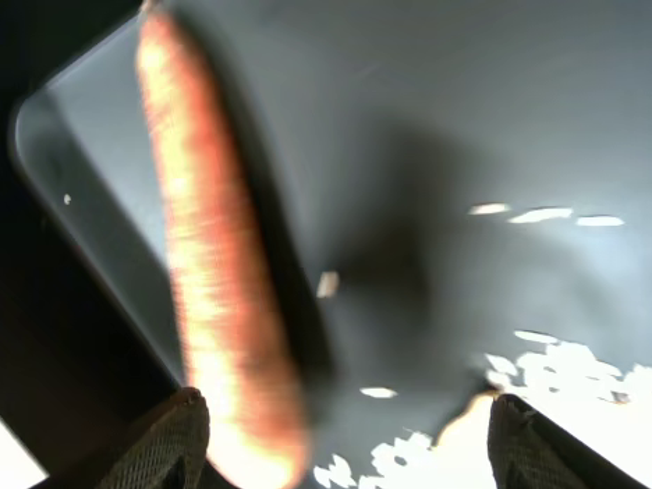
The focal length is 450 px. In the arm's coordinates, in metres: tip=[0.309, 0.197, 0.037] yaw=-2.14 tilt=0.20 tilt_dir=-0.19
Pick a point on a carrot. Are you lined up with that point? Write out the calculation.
Carrot: at (241, 371)
Going straight down, the gripper lands at: (356, 333)
Gap right in the picture ≈ -0.031 m
Gap up in the picture ≈ -0.008 m
Picture right, in the arm's axes = (cos(yaw), sin(yaw)) = (cos(-2.14), sin(-2.14)) = (-0.539, -0.842)
Picture up, in the arm's axes = (-sin(yaw), cos(yaw)) = (0.842, -0.539)
Move = gap right × picture right + gap up × picture up = -0.031 × (-0.539, -0.842) + (-0.008) × (0.842, -0.539) = (0.010, 0.030) m
New position = tip + move = (0.309, 0.197) + (0.010, 0.030) = (0.319, 0.227) m
Distance to move = √(0.010² + 0.030²) = 0.032 m
Lined up (within 0.02 m)? 0.032 ≥ 0.02, so no
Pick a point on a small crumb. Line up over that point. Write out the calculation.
Small crumb: at (548, 213)
Going straight down, the gripper lands at: (356, 333)
Gap right in the picture ≈ 0.049 m
Gap up in the picture ≈ 0.037 m
Picture right, in the arm's axes = (cos(yaw), sin(yaw)) = (cos(-2.14), sin(-2.14)) = (-0.539, -0.842)
Picture up, in the arm's axes = (-sin(yaw), cos(yaw)) = (0.842, -0.539)
Move = gap right × picture right + gap up × picture up = 0.049 × (-0.539, -0.842) + 0.037 × (0.842, -0.539) = (0.005, -0.061) m
New position = tip + move = (0.309, 0.197) + (0.005, -0.061) = (0.314, 0.136) m
Distance to move = √(0.005² + (-0.061)²) = 0.061 m
Already lined up (within 0.02 m)? 0.061 ≥ 0.02, so no
